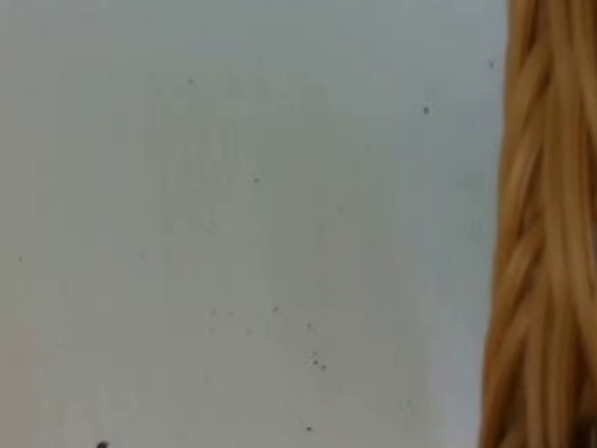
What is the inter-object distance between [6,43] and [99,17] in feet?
0.070

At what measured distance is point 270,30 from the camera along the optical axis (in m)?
0.261

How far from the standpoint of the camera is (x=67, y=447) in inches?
9.06

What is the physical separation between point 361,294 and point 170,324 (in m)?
0.047

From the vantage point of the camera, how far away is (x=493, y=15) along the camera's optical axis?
28.7cm

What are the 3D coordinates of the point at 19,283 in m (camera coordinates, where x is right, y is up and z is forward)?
(-0.057, -0.012, 0.229)

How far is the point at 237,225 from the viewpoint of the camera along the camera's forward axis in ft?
0.824

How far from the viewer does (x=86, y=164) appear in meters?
0.238

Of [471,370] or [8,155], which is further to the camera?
[471,370]

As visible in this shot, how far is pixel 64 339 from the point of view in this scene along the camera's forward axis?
0.232 meters

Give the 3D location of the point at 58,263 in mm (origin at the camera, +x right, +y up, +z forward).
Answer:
(-49, -8, 233)

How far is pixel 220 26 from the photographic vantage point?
255mm

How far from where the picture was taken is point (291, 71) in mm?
261

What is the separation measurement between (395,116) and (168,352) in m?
0.079

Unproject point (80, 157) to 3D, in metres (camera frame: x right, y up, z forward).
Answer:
(-0.046, 0.014, 0.238)

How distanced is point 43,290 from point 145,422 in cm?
3.5

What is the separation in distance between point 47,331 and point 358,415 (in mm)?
73

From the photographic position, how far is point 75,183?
237 millimetres

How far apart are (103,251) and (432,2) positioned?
0.103 metres
